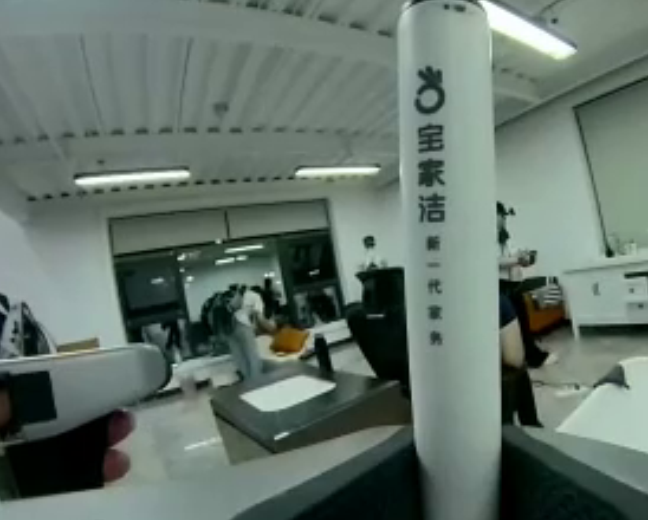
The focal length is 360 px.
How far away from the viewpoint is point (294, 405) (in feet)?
4.001

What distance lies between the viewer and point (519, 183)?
374.7 centimetres

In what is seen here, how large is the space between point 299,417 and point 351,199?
4.303m

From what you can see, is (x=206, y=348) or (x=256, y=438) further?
(x=206, y=348)

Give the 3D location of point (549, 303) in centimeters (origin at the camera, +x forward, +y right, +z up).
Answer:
(326.1, 235.6, -50.7)

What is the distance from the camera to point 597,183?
2.851 metres

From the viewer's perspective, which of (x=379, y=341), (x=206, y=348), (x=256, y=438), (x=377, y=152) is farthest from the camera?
(x=206, y=348)

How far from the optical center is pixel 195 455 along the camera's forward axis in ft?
9.614

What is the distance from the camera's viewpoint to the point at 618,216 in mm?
2682

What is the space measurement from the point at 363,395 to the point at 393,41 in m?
2.432

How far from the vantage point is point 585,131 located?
2.884m

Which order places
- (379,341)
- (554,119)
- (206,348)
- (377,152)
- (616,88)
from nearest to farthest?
1. (379,341)
2. (616,88)
3. (554,119)
4. (377,152)
5. (206,348)

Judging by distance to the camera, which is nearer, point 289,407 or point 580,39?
point 289,407

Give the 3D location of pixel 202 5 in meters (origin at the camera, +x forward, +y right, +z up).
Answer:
(1.885, -0.796, 1.403)

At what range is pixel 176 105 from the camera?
120.44 inches

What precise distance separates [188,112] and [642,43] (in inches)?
163.61

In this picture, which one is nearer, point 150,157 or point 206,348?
point 150,157

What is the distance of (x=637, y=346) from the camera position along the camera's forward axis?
2126 mm

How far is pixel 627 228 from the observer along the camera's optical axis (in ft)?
8.547

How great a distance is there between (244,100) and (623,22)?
132.75 inches

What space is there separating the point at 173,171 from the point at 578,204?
167.50 inches

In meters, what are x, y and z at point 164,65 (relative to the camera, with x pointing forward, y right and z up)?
(2.464, -1.215, 1.331)

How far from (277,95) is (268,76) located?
12.48 inches
